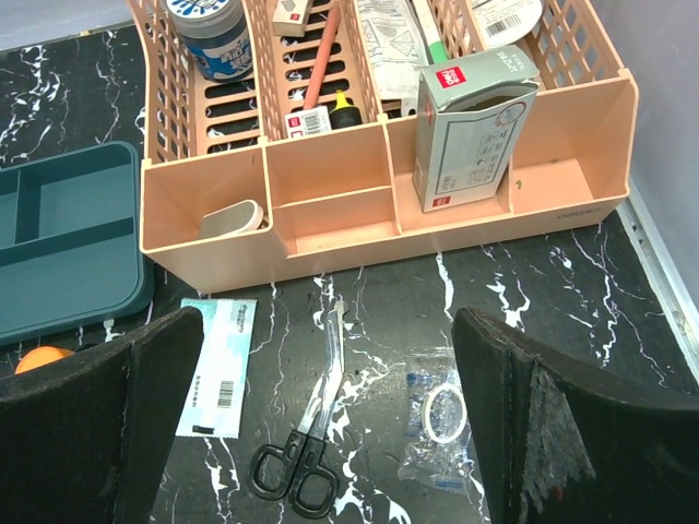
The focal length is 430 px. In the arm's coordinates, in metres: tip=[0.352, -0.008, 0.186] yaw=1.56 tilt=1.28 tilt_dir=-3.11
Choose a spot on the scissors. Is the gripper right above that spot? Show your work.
Scissors: pixel (299, 455)
Going straight down, the gripper lands at: (364, 381)
Offset right in the image ≈ -0.044 m
Offset up in the image ≈ -0.048 m
Image right, in the arm's axes = (cos(yaw), sin(yaw)) = (cos(1.56), sin(1.56)) = (0.011, 1.000)
Image up, in the arm's axes = (-sin(yaw), cos(yaw)) = (-1.000, 0.011)
Move = offset right × image right + offset up × image up = -0.044 × (0.011, 1.000) + (-0.048) × (-1.000, 0.011) = (0.048, -0.045) m
Target = tip + move = (0.352, -0.008) + (0.048, -0.045) = (0.400, -0.053) m
Length of the move = √(0.048² + (-0.045)²) = 0.066 m
Lined up (within 0.02 m)? 0.066 ≥ 0.02, so no
